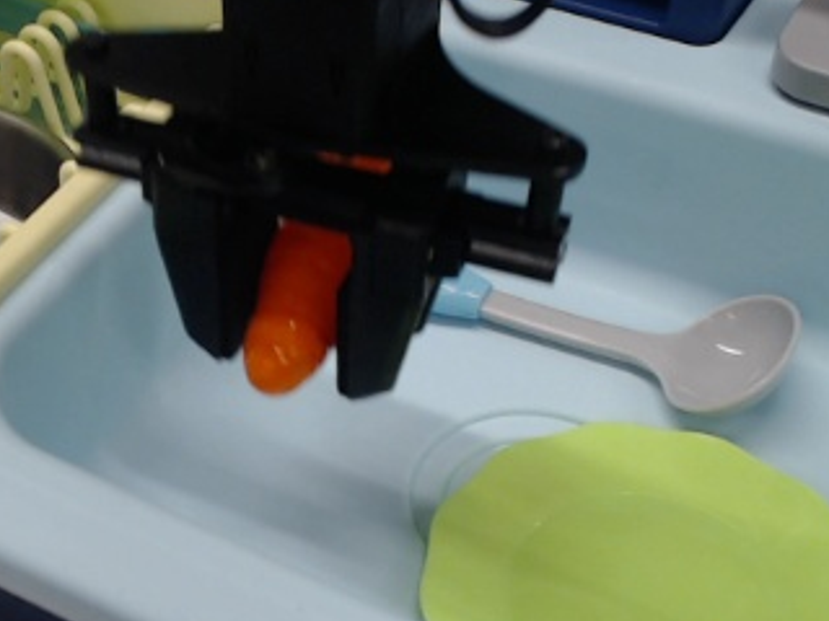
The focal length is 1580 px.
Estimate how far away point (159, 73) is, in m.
0.306
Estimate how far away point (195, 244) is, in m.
0.318
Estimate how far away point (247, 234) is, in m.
0.337
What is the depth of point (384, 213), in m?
0.304
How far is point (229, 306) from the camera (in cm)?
33.7
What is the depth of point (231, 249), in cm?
32.9
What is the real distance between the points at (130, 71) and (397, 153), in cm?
5.7
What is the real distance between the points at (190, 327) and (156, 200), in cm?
3.4
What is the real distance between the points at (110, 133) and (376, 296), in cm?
6.5
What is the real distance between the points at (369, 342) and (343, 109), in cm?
5.4
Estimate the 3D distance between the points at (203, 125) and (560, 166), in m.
0.072
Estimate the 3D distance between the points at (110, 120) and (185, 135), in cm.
1.9
